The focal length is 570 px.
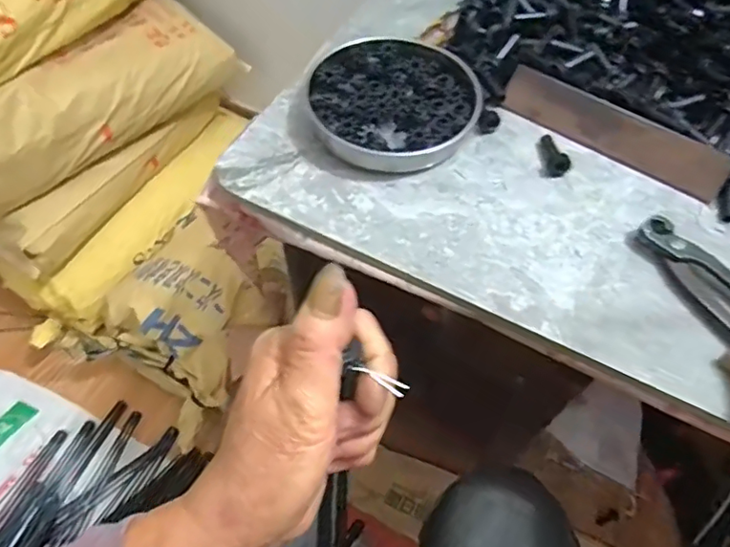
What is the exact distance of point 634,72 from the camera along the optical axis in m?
0.50

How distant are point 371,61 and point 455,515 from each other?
40.9 cm

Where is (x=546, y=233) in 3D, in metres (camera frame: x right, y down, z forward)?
(0.134, -0.029, 0.419)

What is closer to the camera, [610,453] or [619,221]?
[619,221]

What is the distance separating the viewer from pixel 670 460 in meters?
1.07

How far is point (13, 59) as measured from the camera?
2.969ft

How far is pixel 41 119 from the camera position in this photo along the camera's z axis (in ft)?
3.16

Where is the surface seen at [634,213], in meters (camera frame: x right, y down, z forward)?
(0.206, -0.046, 0.432)

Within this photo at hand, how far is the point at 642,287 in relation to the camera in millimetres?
395

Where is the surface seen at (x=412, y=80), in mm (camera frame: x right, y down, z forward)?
(41, -166, 488)

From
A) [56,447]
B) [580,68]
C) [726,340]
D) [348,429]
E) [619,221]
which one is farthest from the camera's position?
[56,447]

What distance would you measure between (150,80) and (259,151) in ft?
2.51

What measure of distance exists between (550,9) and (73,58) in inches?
33.47

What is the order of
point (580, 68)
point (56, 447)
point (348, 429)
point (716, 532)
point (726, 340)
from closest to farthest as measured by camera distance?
1. point (348, 429)
2. point (726, 340)
3. point (580, 68)
4. point (716, 532)
5. point (56, 447)

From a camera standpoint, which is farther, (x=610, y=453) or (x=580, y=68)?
(x=610, y=453)

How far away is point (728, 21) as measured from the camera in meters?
0.49

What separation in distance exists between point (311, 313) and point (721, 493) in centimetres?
110.1

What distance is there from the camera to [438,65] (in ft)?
1.63

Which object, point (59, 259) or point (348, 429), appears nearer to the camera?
point (348, 429)

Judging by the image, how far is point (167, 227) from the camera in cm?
126.7

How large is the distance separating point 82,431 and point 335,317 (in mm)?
1091

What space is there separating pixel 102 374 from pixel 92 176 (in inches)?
16.29

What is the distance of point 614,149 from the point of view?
46.8 cm
